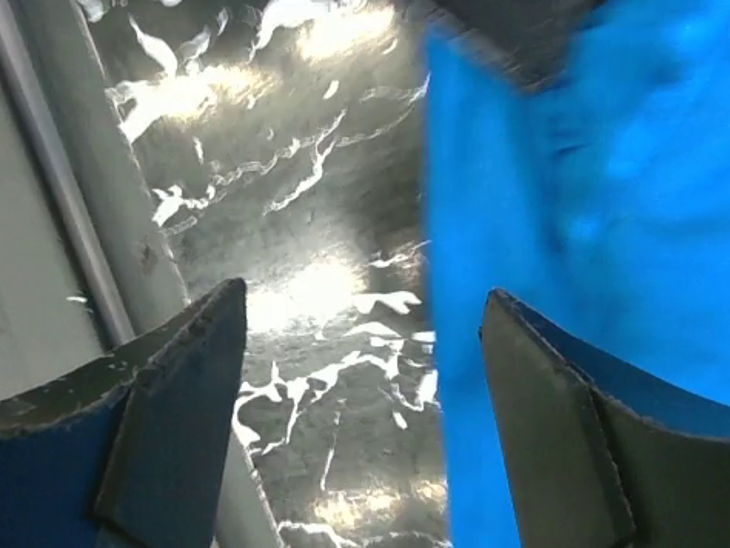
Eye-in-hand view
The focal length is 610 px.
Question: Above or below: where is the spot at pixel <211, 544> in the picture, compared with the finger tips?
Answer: The spot at pixel <211, 544> appears below the finger tips in the picture.

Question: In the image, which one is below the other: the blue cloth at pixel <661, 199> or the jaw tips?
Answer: The jaw tips appear below the blue cloth at pixel <661, 199> in the image.

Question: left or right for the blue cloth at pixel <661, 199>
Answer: For the blue cloth at pixel <661, 199>, it's right.

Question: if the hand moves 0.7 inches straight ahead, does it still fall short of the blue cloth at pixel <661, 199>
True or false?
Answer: true

